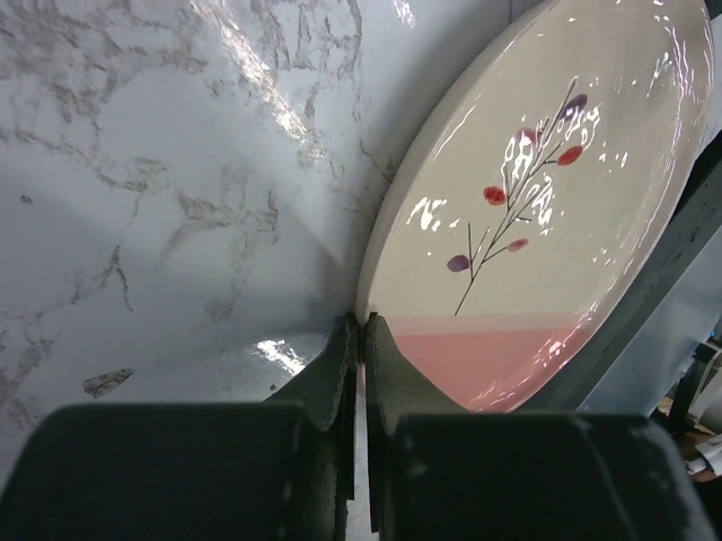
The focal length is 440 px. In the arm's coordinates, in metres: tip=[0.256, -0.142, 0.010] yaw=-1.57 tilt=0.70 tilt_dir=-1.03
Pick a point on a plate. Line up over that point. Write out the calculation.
Plate: at (535, 192)
Where the gripper would land: (352, 318)
Gap right in the image ≈ 0.078 m
Gap up in the image ≈ 0.032 m
Image right, in the arm's axes = (cos(yaw), sin(yaw)) = (cos(-1.57), sin(-1.57)) = (0.001, -1.000)
Image up, in the arm's axes = (-sin(yaw), cos(yaw)) = (1.000, 0.001)
Move = gap right · image right + gap up · image up = 0.078 · (0.001, -1.000) + 0.032 · (1.000, 0.001) = (0.032, -0.078) m
New position = tip + move = (0.256, -0.142) + (0.032, -0.078) = (0.288, -0.220) m
Distance to move = √(0.032² + (-0.078)²) = 0.084 m
Lined up already (within 0.02 m)? 0.084 ≥ 0.02, so no
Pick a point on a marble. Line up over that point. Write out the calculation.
Marble: at (201, 151)
Where the gripper would land: (352, 318)
Gap right in the image ≈ -0.041 m
Gap up in the image ≈ 0.066 m
Image right, in the arm's axes = (cos(yaw), sin(yaw)) = (cos(-1.57), sin(-1.57)) = (0.001, -1.000)
Image up, in the arm's axes = (-sin(yaw), cos(yaw)) = (1.000, 0.001)
Move = gap right · image right + gap up · image up = -0.041 · (0.001, -1.000) + 0.066 · (1.000, 0.001) = (0.066, 0.041) m
New position = tip + move = (0.256, -0.142) + (0.066, 0.041) = (0.322, -0.101) m
Distance to move = √(0.066² + 0.041²) = 0.078 m
Lined up already (within 0.02 m)? 0.078 ≥ 0.02, so no
